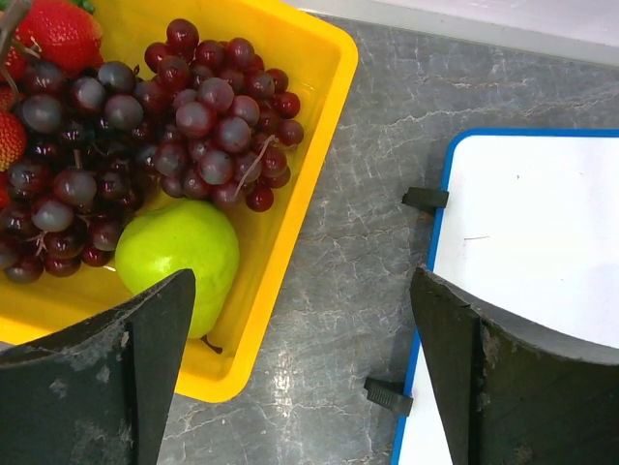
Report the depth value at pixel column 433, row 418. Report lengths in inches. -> 10
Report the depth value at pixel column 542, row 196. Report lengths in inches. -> 10
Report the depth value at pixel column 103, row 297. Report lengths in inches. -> 10
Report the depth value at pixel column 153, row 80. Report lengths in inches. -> 9
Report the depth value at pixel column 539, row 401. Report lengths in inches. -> 3
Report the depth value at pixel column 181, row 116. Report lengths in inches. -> 8
